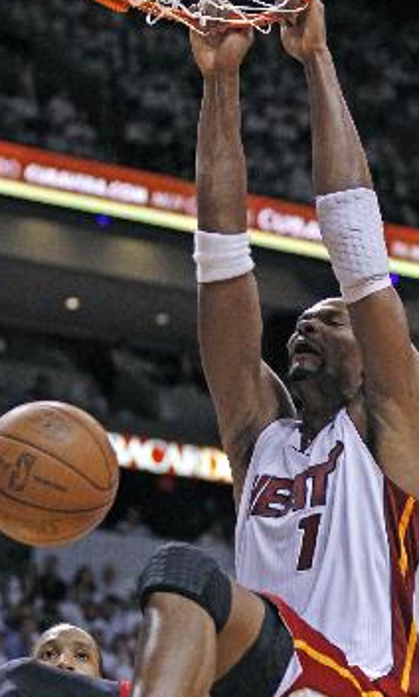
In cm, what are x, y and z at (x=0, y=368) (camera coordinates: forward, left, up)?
(3848, 214, -20)

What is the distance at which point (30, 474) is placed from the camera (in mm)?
9043

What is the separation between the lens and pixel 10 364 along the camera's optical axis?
3884cm

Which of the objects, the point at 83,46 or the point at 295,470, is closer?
the point at 295,470

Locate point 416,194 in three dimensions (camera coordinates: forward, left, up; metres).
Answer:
(39.28, -2.16, 1.61)

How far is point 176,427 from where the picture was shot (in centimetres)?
4031

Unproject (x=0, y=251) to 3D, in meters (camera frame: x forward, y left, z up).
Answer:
(34.96, 1.94, 0.90)

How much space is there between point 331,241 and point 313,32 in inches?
33.8

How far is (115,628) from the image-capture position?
3082cm

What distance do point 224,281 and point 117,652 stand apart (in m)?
19.6

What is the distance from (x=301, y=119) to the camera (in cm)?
4015

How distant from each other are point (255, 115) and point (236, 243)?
95.7ft

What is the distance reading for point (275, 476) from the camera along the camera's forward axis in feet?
31.5

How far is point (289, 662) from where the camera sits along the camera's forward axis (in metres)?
8.48

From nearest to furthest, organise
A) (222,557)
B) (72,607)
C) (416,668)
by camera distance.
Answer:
1. (416,668)
2. (72,607)
3. (222,557)

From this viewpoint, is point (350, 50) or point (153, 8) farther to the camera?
point (350, 50)

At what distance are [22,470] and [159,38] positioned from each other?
30.4 meters

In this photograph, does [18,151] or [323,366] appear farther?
[18,151]

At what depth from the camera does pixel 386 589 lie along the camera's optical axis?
30.0 feet

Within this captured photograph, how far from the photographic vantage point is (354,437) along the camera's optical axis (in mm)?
9496

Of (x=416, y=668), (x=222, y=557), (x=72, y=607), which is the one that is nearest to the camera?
(x=416, y=668)

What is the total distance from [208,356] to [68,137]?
25124 mm

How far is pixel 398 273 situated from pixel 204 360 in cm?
2739
